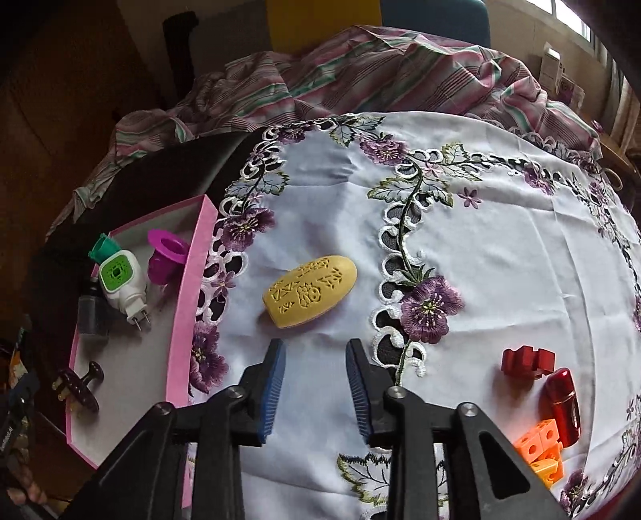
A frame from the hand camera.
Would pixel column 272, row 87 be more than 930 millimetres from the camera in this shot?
No
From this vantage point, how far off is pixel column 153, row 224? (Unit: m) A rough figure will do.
I'd say 0.25 metres.
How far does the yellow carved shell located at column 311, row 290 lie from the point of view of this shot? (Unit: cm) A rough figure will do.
17 centimetres.
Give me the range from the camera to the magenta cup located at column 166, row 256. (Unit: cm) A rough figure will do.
I'd say 19 centimetres.
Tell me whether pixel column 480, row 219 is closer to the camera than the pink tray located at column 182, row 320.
No
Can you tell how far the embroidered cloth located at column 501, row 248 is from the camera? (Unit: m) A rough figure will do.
0.19 metres, roughly.
